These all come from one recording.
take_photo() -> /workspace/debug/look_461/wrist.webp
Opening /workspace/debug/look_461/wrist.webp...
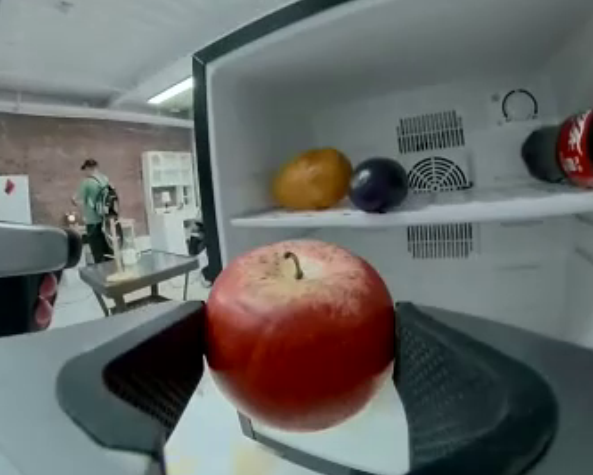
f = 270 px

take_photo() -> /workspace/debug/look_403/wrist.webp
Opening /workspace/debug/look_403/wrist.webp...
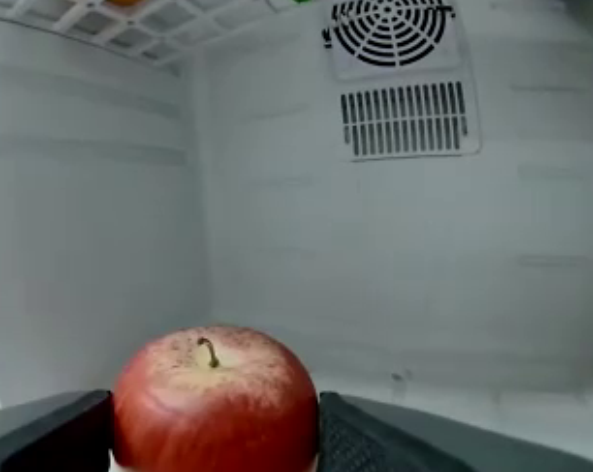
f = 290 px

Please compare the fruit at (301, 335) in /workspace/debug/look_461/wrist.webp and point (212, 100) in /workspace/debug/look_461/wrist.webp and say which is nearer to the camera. fruit at (301, 335) in /workspace/debug/look_461/wrist.webp
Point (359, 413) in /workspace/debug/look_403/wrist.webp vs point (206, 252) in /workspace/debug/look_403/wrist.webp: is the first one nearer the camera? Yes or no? Yes.
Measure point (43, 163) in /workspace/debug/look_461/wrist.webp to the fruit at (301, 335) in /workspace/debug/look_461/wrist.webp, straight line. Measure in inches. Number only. 190.8
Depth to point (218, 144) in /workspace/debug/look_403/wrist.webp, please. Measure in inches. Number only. 10.0
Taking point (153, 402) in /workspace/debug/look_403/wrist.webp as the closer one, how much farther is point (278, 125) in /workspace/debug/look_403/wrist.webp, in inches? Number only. 6.6
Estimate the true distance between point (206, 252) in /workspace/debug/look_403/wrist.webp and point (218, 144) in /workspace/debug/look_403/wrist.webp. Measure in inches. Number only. 4.0
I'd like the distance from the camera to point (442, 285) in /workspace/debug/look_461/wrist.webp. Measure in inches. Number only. 14.3
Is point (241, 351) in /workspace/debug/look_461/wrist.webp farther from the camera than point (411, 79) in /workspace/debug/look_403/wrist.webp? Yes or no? No.
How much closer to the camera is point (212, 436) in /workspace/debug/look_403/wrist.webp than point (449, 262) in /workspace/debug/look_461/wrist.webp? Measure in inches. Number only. 11.3
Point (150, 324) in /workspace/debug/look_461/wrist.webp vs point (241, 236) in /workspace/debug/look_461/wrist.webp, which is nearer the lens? point (150, 324) in /workspace/debug/look_461/wrist.webp
